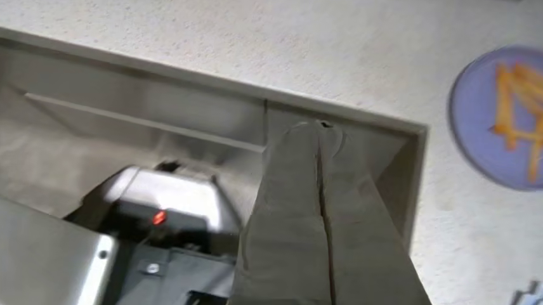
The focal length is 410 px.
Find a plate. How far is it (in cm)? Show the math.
Pixel: (525, 118)
Edge pixels: (520, 47), (530, 190)
Size in pixels = sqrt((530 - 520)^2 + (190 - 47)^2) = 143 px
Physical size ≈ 20.3 cm
Depth = focal length * physical size / size in pixels = 410 * 20.3 / 143 = 58.2 cm
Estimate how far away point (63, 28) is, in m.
0.561
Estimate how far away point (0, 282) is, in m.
0.349
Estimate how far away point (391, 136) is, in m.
0.589
